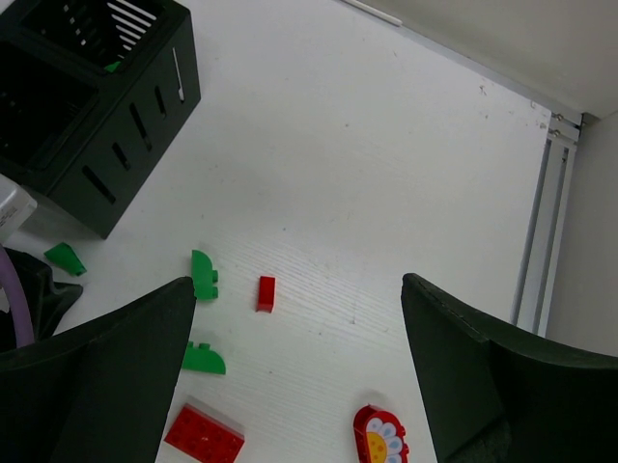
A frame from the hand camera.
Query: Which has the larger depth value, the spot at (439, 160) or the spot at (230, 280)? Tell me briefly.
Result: The spot at (439, 160) is the more distant one.
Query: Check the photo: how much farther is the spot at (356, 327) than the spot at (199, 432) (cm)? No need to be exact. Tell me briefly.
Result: Depth difference is 7 centimeters.
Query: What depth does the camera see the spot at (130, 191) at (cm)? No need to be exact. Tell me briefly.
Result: The camera is 37 centimeters from the spot at (130, 191).
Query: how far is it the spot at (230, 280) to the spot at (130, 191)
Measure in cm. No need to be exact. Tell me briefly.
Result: Approximately 13 centimeters.
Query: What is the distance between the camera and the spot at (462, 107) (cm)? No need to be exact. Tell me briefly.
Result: 51 centimeters, roughly.
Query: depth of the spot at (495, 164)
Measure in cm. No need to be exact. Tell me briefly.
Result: The camera is 50 centimeters from the spot at (495, 164).
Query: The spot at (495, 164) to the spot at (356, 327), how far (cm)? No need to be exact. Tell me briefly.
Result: 29 centimeters
